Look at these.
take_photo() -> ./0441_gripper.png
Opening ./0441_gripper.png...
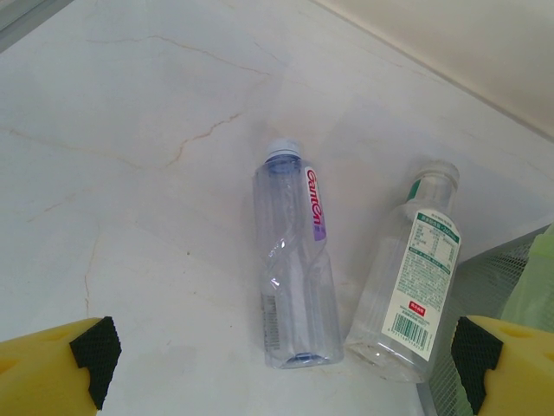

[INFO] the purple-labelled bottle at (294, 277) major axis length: 175 millimeters
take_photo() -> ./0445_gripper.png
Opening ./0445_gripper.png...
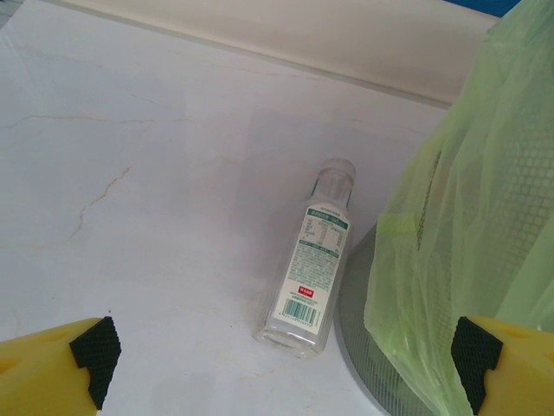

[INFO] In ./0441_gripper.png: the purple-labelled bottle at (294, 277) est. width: 55 millimeters
